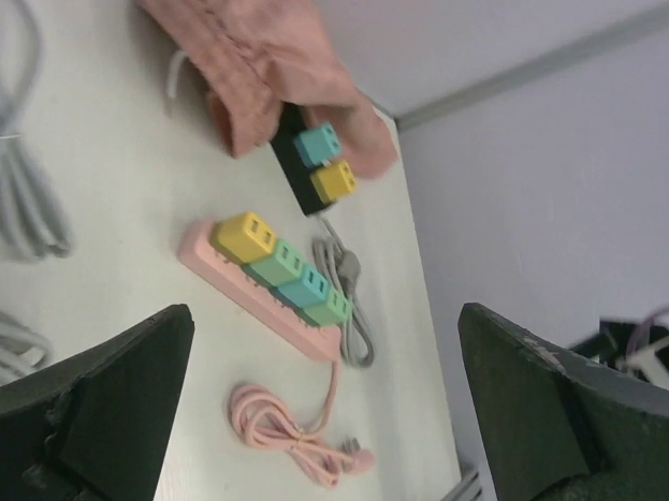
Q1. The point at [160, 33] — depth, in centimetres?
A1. 46.5 centimetres from the camera.

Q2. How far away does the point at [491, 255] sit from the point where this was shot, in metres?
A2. The depth is 0.910 metres.

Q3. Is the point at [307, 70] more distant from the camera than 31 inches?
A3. nope

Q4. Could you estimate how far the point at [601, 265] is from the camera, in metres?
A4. It's 0.806 metres away.

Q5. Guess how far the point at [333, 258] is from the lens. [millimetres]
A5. It's roughly 581 millimetres from the lens.

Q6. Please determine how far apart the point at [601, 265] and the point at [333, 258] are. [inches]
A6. About 20.4 inches apart.

